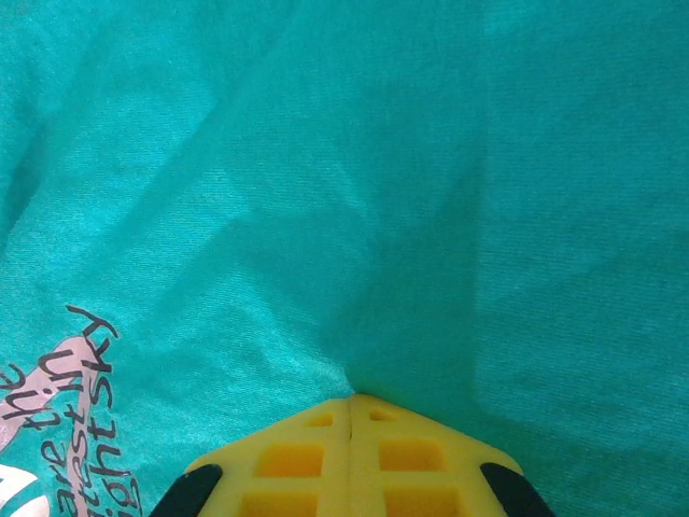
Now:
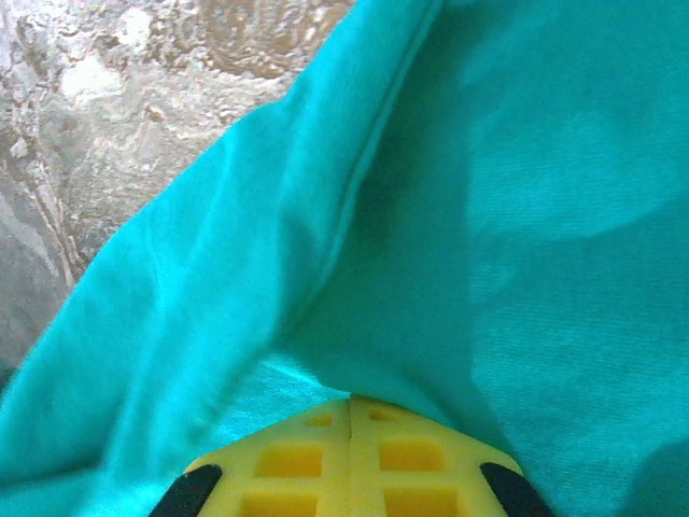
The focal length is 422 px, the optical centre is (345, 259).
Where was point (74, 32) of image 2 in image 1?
out of view
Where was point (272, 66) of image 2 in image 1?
out of view
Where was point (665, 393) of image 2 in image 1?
out of view
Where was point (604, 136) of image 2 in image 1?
out of view
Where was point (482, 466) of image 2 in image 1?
on the gripper
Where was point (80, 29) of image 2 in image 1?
out of view
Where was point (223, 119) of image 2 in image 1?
out of view
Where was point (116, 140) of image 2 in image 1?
out of view
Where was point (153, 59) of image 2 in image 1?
out of view
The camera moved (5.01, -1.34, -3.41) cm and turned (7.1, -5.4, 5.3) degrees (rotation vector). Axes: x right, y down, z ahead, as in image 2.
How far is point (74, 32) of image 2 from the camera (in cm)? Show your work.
Same point in image 1: out of view, so can't triangulate
Estimated depth ≈ 14.4 cm
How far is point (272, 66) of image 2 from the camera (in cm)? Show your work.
Same point in image 1: out of view, so can't triangulate
Estimated depth ≈ 9.8 cm
